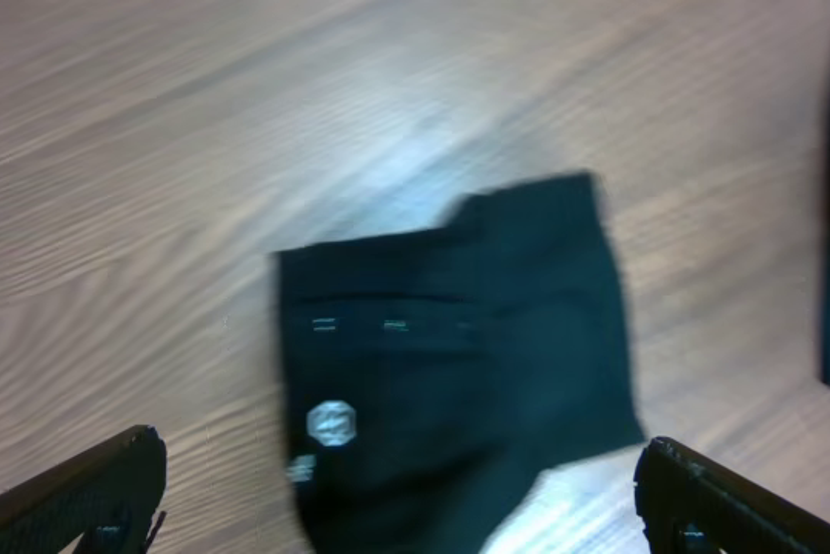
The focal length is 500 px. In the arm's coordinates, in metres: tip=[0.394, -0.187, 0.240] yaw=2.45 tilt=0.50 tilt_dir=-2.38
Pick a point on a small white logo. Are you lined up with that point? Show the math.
Small white logo: at (332, 416)
Going straight down, the gripper lands at: (379, 344)
Offset right in the picture ≈ -0.030 m
Offset up in the picture ≈ -0.047 m
Picture right, in the arm's axes = (cos(yaw), sin(yaw)) = (cos(2.45), sin(2.45)) = (-0.770, 0.638)
Picture up, in the arm's axes = (-sin(yaw), cos(yaw)) = (-0.638, -0.770)
Move = offset right × picture right + offset up × picture up = -0.030 × (-0.770, 0.638) + (-0.047) × (-0.638, -0.770) = (0.053, 0.017) m
New position = tip + move = (0.394, -0.187) + (0.053, 0.017) = (0.447, -0.170) m
Distance to move = √(0.053² + 0.017²) = 0.056 m
Lined up (within 0.02 m)? 0.056 ≥ 0.02, so no
